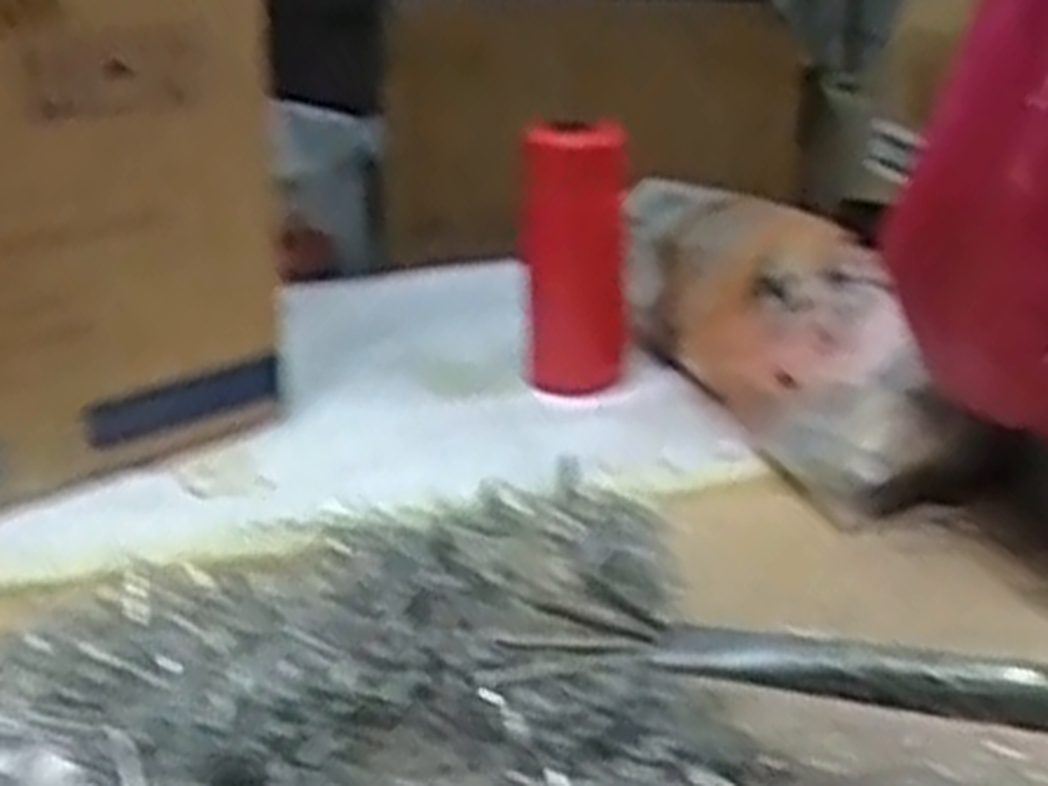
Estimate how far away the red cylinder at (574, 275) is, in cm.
110.3
